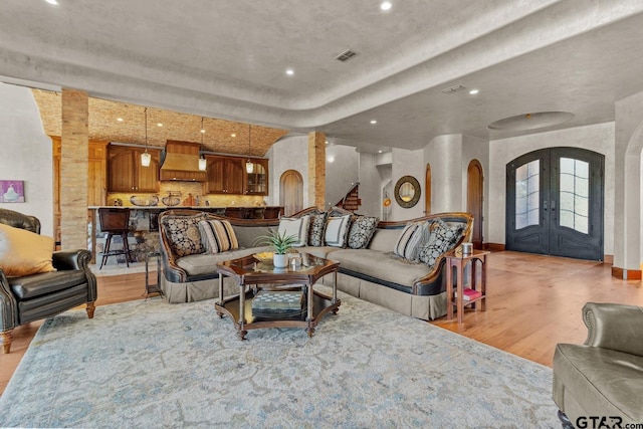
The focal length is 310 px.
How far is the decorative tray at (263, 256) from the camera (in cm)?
319.4
